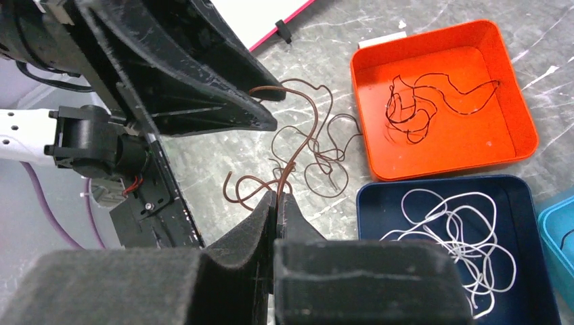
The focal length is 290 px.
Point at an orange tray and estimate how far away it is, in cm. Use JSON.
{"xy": [489, 138], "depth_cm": 38.2}
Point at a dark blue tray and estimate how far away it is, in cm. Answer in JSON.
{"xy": [524, 307], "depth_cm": 32.5}
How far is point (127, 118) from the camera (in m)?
0.180
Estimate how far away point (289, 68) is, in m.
0.480
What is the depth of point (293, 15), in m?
0.470
